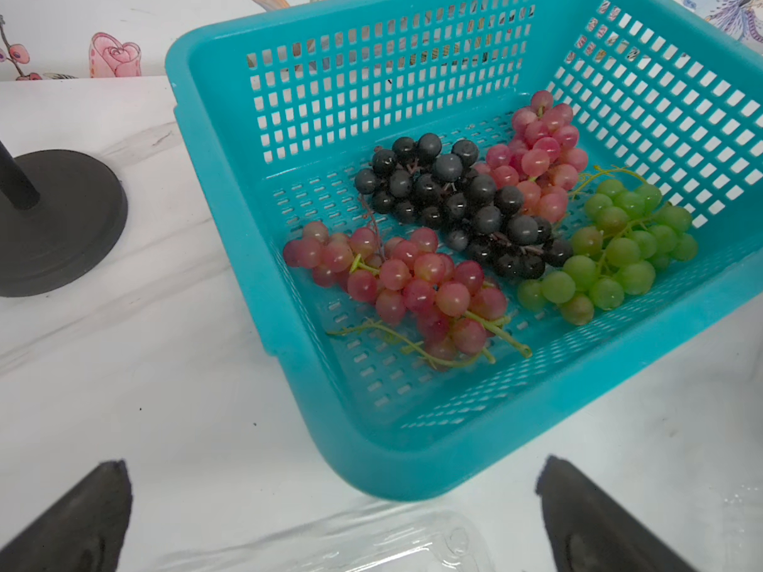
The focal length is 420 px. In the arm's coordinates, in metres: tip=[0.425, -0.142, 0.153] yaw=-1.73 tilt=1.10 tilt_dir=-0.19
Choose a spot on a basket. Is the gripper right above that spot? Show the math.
Basket: pixel (398, 467)
Going straight down, the gripper lands at: (320, 534)
Offset right in the image ≈ 0.022 m
Offset up in the image ≈ 0.011 m
Image right, in the arm's axes = (cos(yaw), sin(yaw)) = (cos(-1.73), sin(-1.73)) = (-0.159, -0.987)
Image up, in the arm's axes = (-sin(yaw), cos(yaw)) = (0.987, -0.159)
Move = offset right * image right + offset up * image up = 0.022 * (-0.159, -0.987) + 0.011 * (0.987, -0.159) = (0.007, -0.023) m
Target = tip + move = (0.425, -0.142) + (0.007, -0.023) = (0.432, -0.165) m
Length of the move = sqrt(0.007^2 + (-0.023)^2) = 0.024 m
Lined up (within 0.02 m)? 0.024 >= 0.02, so no
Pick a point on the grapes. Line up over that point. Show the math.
Grapes: pixel (457, 218)
Going straight down, the gripper lands at: (320, 534)
Offset right in the image ≈ 0.086 m
Offset up in the image ≈ 0.161 m
Image right, in the arm's axes = (cos(yaw), sin(yaw)) = (cos(-1.73), sin(-1.73)) = (-0.159, -0.987)
Image up, in the arm's axes = (-sin(yaw), cos(yaw)) = (0.987, -0.159)
Move = offset right * image right + offset up * image up = 0.086 * (-0.159, -0.987) + 0.161 * (0.987, -0.159) = (0.145, -0.110) m
Target = tip + move = (0.425, -0.142) + (0.145, -0.110) = (0.570, -0.252) m
Length of the move = sqrt(0.145^2 + (-0.110)^2) = 0.182 m
Lined up before moving (within 0.02 m)? 0.182 >= 0.02, so no
